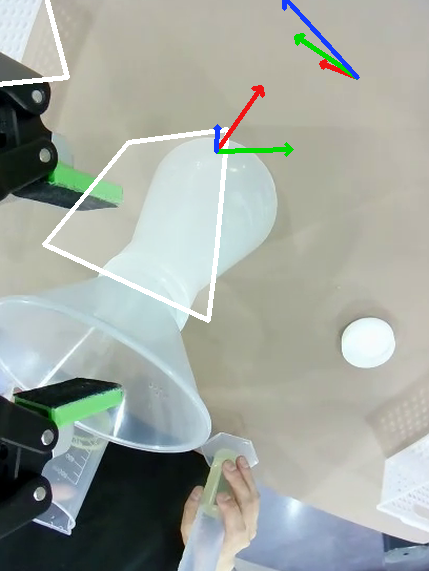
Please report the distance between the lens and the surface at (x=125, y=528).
about 40.0 cm
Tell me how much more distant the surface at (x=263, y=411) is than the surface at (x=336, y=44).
about 20.6 cm
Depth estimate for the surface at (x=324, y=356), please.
about 37.4 cm
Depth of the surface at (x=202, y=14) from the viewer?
about 23.7 cm
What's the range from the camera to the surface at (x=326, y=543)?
about 230.4 cm
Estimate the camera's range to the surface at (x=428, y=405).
about 37.8 cm
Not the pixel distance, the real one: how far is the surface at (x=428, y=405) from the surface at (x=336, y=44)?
about 38.4 cm
